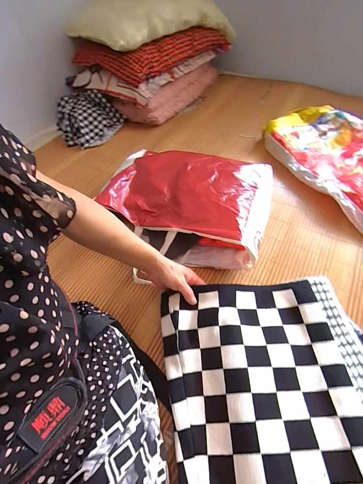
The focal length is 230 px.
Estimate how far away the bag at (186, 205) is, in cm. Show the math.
Opposite edges: (96, 196), (266, 225)
Actual size ≈ 44.3 cm
Size in pixels = √((266 − 96)² + (225 − 196)²) = 172 px
Distance from the camera = focal length × actual size / size in pixels = 230 × 44.3 / 172 = 59.2 cm
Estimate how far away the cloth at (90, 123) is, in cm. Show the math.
Opposite edges: (57, 119), (125, 119)
Actual size ≈ 27.4 cm
Size in pixels = 125 − 57 = 68 px
Distance from the camera = focal length × actual size / size in pixels = 230 × 27.4 / 68 = 92.7 cm
